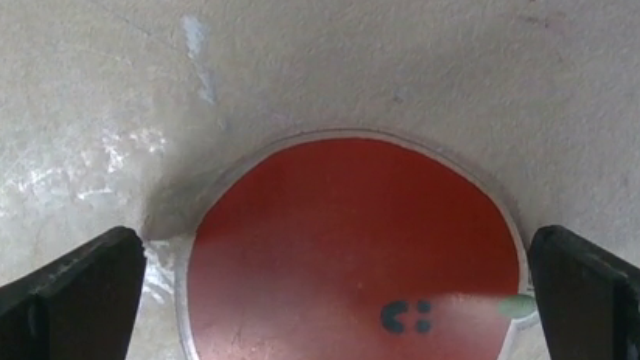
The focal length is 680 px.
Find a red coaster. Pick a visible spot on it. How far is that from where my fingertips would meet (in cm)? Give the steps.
Where the fingertips would meet: pixel (336, 238), depth ~ 15.0 cm
Red coaster: pixel (351, 300), depth ~ 15.5 cm
Forward = object depth - fingertip depth = 15.5 - 15.0 = 0.5 cm
Right of the fingertips ~ 0.3 cm
Down from the fingertips ~ 1.5 cm
Straight-line distance = sqrt(forward**2 + right**2 + down**2) = sqrt(0.5**2 + 0.3**2 + 1.5**2) = 1.6 cm
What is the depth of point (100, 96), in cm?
14.7
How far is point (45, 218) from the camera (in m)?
0.156
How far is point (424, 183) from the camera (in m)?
0.147
